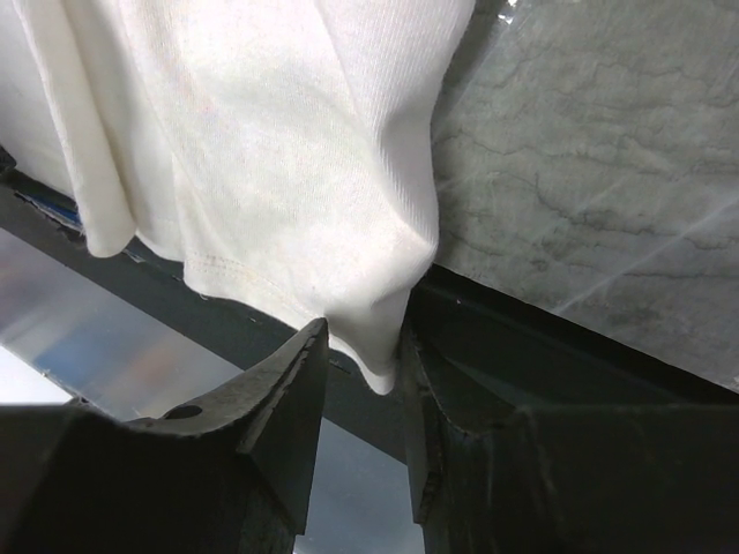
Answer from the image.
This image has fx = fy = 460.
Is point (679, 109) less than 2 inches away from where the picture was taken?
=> nope
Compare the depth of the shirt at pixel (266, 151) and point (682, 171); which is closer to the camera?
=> point (682, 171)
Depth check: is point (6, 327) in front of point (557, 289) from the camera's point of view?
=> nope
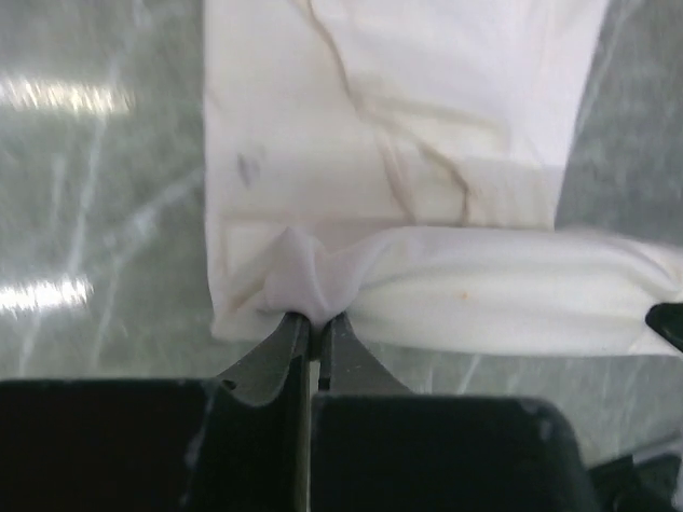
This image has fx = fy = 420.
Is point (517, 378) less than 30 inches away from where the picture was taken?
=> yep
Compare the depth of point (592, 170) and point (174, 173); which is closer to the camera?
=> point (174, 173)
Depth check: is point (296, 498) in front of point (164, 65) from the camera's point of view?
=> yep
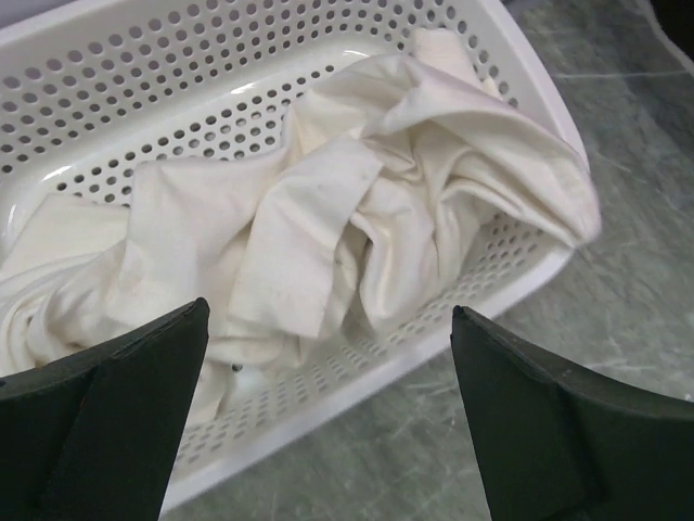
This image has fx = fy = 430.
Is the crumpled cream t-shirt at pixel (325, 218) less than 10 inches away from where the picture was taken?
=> yep
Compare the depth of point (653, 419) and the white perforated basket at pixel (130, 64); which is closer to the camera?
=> point (653, 419)
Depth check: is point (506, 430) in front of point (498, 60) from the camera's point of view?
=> yep
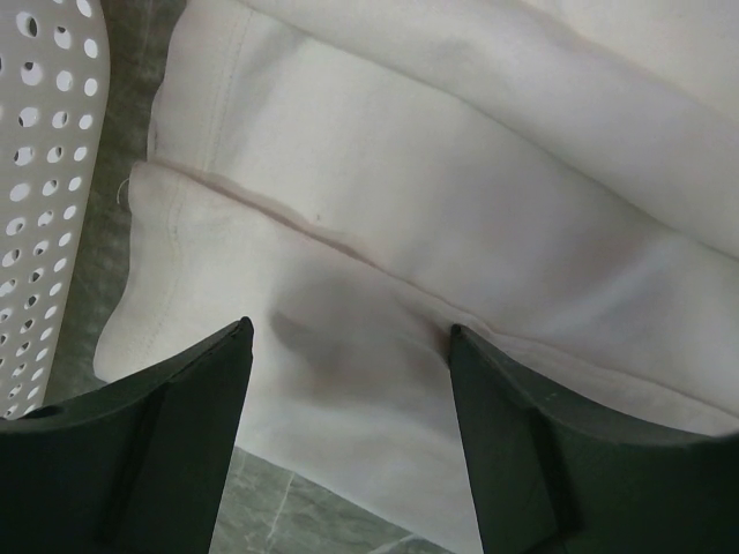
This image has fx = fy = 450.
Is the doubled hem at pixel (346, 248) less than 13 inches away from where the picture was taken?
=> yep
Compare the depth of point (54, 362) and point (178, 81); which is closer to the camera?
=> point (178, 81)
